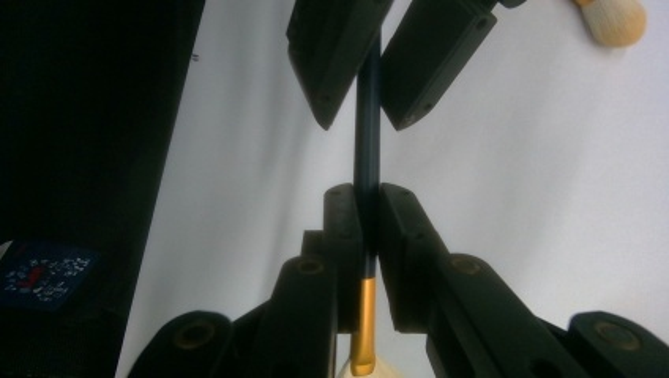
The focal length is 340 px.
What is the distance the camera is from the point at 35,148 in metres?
0.154

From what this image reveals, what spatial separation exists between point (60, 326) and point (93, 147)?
12.4 cm

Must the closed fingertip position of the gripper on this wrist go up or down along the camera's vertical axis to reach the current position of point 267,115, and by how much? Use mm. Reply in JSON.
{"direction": "up", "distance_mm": 42}

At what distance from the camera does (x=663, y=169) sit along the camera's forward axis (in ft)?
0.720

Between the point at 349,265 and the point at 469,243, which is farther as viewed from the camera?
the point at 469,243

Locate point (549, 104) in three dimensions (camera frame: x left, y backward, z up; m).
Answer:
(-0.124, -0.196, 0.049)

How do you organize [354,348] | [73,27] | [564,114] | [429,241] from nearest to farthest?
[429,241] < [354,348] < [73,27] < [564,114]

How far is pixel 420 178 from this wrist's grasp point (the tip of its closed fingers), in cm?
8.4

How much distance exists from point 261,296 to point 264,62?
0.118 meters

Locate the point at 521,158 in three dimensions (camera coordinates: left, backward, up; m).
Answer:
(-0.108, -0.198, 0.018)

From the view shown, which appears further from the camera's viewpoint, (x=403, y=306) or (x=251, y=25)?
(x=251, y=25)

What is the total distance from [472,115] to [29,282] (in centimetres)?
26.5

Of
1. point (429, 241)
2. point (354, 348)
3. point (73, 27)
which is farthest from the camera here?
point (73, 27)

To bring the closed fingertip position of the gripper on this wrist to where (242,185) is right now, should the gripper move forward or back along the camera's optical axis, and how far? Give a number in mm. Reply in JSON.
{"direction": "forward", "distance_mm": 56}

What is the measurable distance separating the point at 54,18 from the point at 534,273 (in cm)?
28.2

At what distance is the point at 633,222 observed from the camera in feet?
0.726

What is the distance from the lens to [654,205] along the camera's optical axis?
223 mm

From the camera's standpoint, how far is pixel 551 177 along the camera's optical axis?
0.668ft

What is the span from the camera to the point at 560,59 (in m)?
0.193

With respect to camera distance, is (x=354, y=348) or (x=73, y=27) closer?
(x=354, y=348)

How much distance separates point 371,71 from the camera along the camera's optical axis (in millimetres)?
91

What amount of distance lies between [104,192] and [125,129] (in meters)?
0.037

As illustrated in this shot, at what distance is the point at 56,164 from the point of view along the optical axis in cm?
16.1

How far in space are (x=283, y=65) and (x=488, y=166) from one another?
0.125 meters

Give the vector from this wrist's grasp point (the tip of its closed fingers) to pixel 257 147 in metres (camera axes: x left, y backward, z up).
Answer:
(0.046, -0.055, 0.027)

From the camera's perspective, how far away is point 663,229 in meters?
0.227

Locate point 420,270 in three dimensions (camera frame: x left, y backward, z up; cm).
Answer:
(-1.8, -7.0, -1.6)
